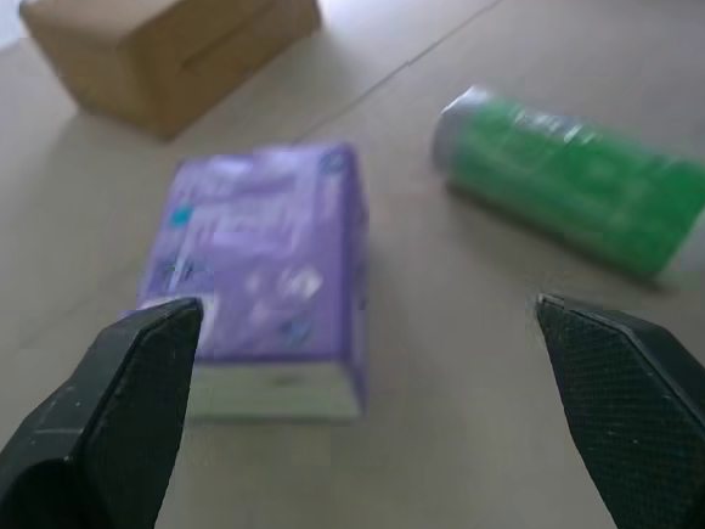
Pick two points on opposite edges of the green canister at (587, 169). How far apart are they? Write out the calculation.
True span ≈ 5.5 cm
Endpoints: (563, 238), (602, 131)
Span in the image = √((602 - 563)² + (238 - 131)²) = 114 px
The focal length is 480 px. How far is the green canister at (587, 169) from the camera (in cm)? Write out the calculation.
Depth = focal length · true span / span in the image = 480 · 5.5 / 114 = 23.2 cm
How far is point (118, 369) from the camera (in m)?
0.067
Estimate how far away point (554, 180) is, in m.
0.233
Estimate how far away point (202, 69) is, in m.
0.369
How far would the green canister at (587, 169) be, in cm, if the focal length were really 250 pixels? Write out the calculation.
Depth = focal length · true span / span in the image = 250 · 5.5 / 114 = 12.1 cm
